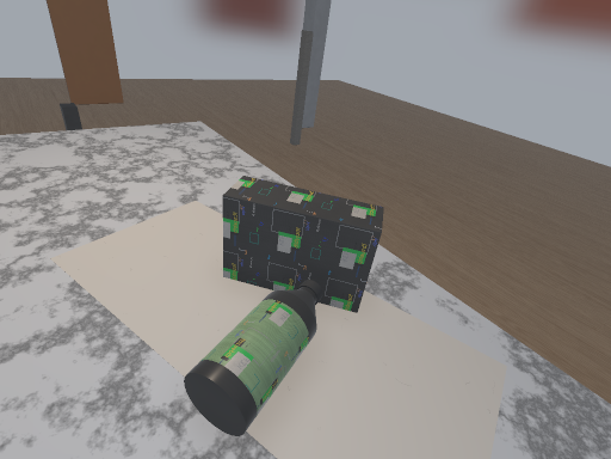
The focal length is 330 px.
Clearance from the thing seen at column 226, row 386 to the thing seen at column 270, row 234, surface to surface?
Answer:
Approximately 12 mm
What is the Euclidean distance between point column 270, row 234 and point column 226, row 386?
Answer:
Approximately 187 mm
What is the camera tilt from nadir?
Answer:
Approximately 58°
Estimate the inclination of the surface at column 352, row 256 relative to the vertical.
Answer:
Approximately 0°
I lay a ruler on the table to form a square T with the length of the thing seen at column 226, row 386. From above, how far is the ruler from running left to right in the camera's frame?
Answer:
Approximately 25°
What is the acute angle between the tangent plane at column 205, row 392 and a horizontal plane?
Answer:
Approximately 90°
